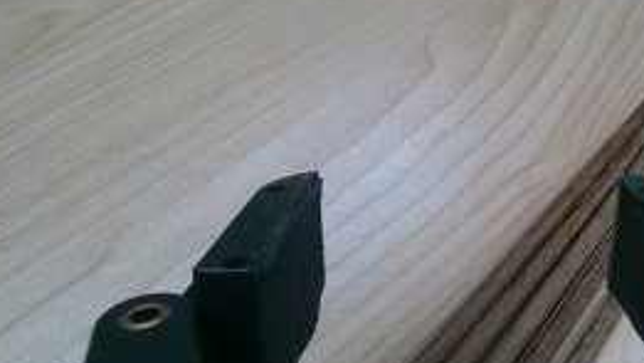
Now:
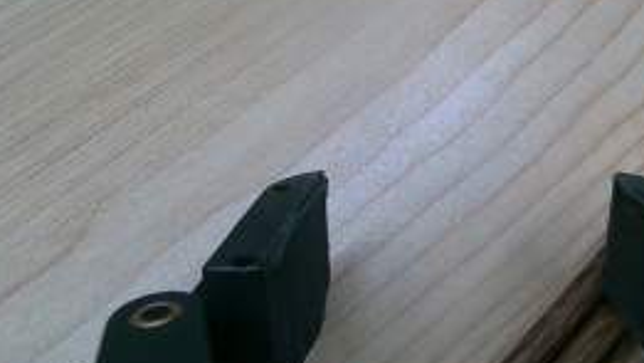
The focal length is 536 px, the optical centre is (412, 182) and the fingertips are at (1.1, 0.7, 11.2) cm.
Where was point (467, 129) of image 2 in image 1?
[400, 182]
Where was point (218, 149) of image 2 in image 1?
[214, 193]
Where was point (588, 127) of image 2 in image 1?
[487, 182]
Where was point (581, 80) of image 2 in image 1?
[482, 148]
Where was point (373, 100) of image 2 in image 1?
[332, 159]
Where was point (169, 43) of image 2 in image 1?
[172, 112]
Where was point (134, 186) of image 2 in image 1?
[148, 219]
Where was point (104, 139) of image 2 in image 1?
[122, 183]
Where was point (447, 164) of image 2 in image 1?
[386, 207]
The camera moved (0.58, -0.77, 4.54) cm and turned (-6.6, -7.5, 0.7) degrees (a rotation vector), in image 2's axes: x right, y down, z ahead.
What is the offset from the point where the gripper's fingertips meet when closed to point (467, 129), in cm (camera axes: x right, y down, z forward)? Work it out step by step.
Same point in image 1: (400, 182)
Lens distortion: small
Without the rotation = (400, 182) rotated by (6.6, 7.5, -0.7) degrees = (470, 119)
Shift in y = 119 - 129 = -10 px
Pixels from centre = 119 - 182 = -63 px
Depth = (focal length * move down - pixels from centre * move ahead) / shift = (536 * (-0.77) - (-63) * 4.54) / (-10) = (-412.72 - (-286.02)) / (-10) = -126.7 / (-10) = 12.7 cm
Right of the camera = (x - centre x) * depth / focal length = (467 - 412) * 12.7 / 536 = 1.3 cm
Down from the camera = (y - centre y) * depth / focal length = (129 - 182) * 12.7 / 536 = -1.3 cm
From the fingertips = (right, down, depth) - fingertips = (1.3, -1.3, 12.7) - (1.1, 0.7, 11.2) = (0.2, -2.0, 1.5) cm
If I closed now, would that point be between the fingertips? no
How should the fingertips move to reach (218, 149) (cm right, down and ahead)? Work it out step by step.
Same point in image 1: (214, 193)
Lens distortion: small
Without the rotation = (214, 193) rotated by (6.6, 7.5, -0.7) degrees = (290, 134)
Shift in x = 290 - 218 = 72 px
Pixels from centre = 290 - 412 = -122 px
Depth = (focal length * move right - pixels from centre * move ahead) / shift = (536 * 0.58 - (-122) * 4.54) / 72 = (310.88 - (-553.88)) / 72 = 864.76 / 72 = 12.0 cm
Right of the camera = (x - centre x) * depth / focal length = (218 - 412) * 12.0 / 536 = -4.3 cm
Down from the camera = (y - centre y) * depth / focal length = (149 - 182) * 12.0 / 536 = -0.7 cm
From the fingertips = (right, down, depth) - fingertips = (-4.3, -0.7, 12.0) - (1.1, 0.7, 11.2) = (-5.4, -1.4, 0.8) cm
If I closed now, would that point be between the fingertips? no
